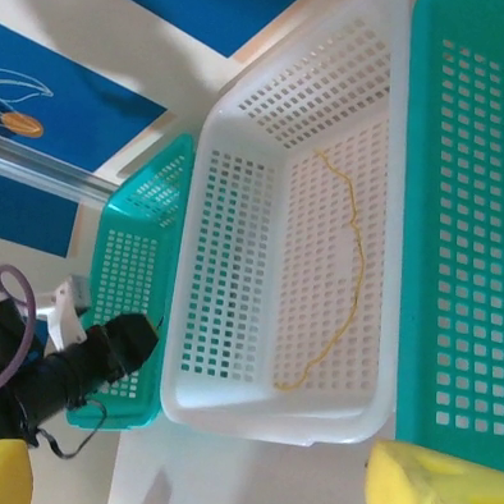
Distance from the fingertips to the white basket at <297, 420>: twenty-five centimetres.
